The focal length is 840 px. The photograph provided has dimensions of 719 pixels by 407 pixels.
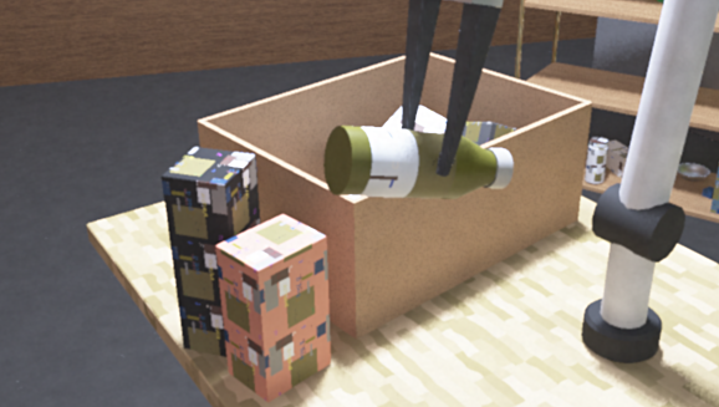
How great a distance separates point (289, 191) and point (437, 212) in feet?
0.548

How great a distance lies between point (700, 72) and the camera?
787 millimetres

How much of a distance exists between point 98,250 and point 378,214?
463 millimetres

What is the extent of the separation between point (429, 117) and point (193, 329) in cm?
42.0

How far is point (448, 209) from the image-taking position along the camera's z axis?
965 mm

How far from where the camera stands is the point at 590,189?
2.808 m

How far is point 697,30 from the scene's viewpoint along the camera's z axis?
0.766m

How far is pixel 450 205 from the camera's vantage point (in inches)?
38.01

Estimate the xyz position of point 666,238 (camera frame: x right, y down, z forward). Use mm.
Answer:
(296, 33, 840)

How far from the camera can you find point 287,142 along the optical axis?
1.161 metres

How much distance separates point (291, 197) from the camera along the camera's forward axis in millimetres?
942

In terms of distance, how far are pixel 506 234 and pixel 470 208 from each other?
3.70 inches

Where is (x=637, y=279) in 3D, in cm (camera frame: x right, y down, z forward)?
(27.7, 7.5, 86.5)

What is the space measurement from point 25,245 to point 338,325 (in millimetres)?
1864

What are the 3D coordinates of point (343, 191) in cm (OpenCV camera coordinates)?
(-1.1, -0.9, 57.9)

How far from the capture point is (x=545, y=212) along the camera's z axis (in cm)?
110.5

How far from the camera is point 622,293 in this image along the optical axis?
34.51 inches

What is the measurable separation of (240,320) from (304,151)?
1.342 feet
